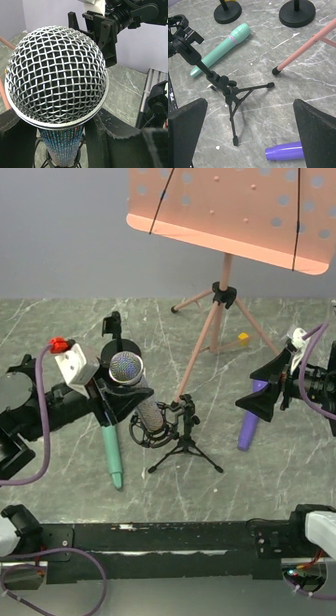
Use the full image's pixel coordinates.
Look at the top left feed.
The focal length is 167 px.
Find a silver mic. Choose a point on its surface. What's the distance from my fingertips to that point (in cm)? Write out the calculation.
Where the fingertips would meet: at (62, 96), depth ≈ 14.9 cm
Silver mic: at (56, 74), depth ≈ 7.2 cm
Forward = object depth − fingertip depth = 7.2 − 14.9 = -7.7 cm
Right of the fingertips ≈ 0.0 cm
Down from the fingertips ≈ -1.8 cm
Straight-line distance = √(forward² + right² + down²) = √((-7.7)² + 0.0² + (-1.8)²) = 7.9 cm
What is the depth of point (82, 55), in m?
0.077
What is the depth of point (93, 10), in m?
0.364
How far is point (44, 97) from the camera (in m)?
0.073
